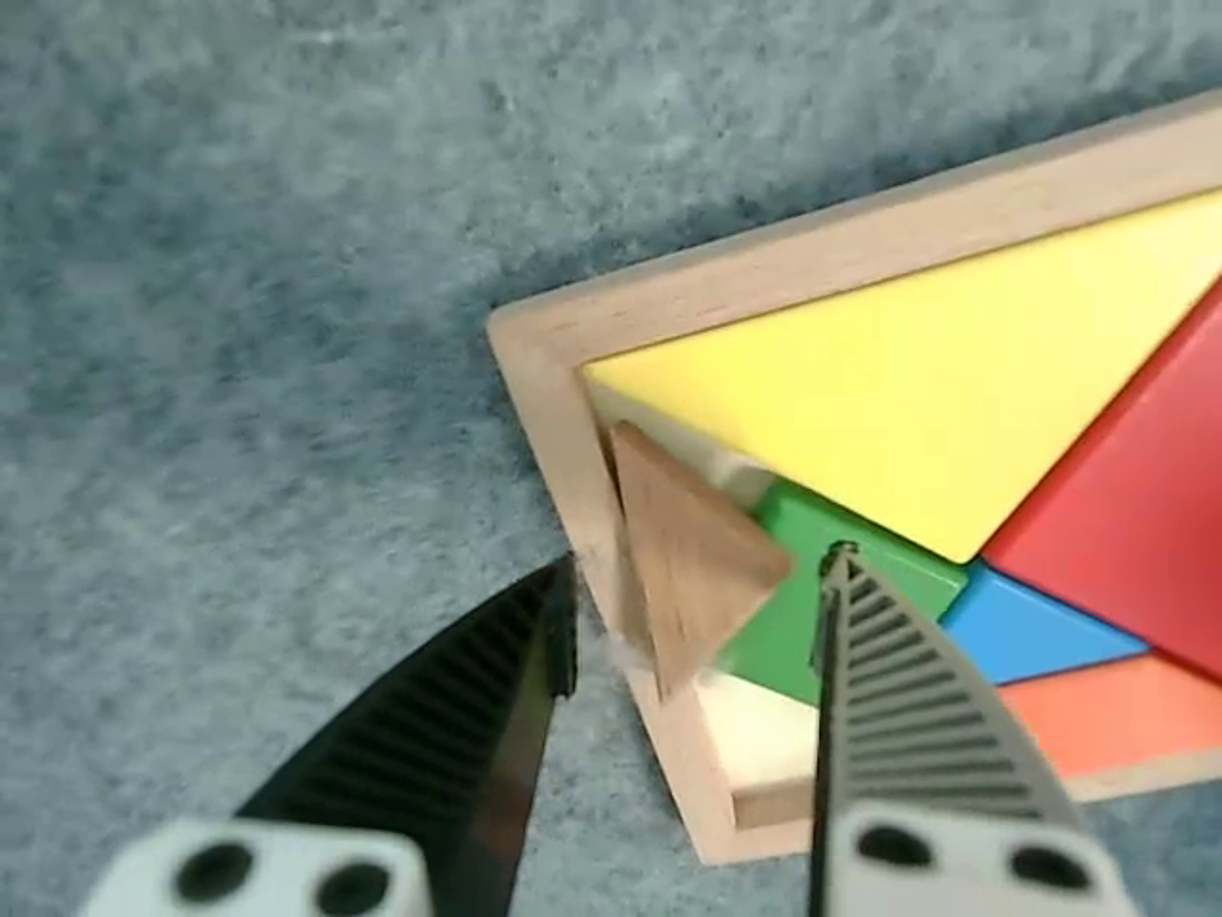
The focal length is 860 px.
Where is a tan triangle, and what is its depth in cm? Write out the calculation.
Position in the image: (707, 562)
Endpoints: (634, 561), (767, 534)
Apparent span = √((767 - 634)² + (561 - 534)²) = 136 px
Real span ≈ 2.1 cm
Depth = focal length × real span / apparent span = 860 × 2.1 / 136 = 13.3 cm
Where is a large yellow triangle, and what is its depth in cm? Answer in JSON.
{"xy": [923, 396], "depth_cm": 12.3}
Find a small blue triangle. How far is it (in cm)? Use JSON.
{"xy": [1012, 629], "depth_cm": 14.1}
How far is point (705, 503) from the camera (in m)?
0.127
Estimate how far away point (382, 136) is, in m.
0.121
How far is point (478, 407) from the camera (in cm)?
13.9
